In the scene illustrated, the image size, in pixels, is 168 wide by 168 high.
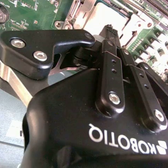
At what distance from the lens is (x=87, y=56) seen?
0.348 ft

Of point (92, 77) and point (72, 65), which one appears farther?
point (72, 65)

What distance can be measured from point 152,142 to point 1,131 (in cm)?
13.2

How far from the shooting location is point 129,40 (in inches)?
6.70

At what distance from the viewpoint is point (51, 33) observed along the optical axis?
89 mm

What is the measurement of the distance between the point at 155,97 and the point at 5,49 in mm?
82

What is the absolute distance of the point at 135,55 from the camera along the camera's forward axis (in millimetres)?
191

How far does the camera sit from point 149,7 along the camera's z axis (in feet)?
0.48

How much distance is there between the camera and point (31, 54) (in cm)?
7.0

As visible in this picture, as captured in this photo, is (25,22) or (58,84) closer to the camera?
(58,84)

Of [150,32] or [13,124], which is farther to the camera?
[150,32]

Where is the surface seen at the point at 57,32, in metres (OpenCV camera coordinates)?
(-0.017, -0.034, 0.093)

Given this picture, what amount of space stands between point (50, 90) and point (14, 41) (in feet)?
0.11

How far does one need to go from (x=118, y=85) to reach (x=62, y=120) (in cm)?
3.6

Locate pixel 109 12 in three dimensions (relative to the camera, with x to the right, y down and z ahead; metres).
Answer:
(0.028, -0.077, 0.148)

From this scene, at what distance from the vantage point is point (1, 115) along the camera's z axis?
0.14 m

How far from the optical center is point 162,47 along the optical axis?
0.18 m
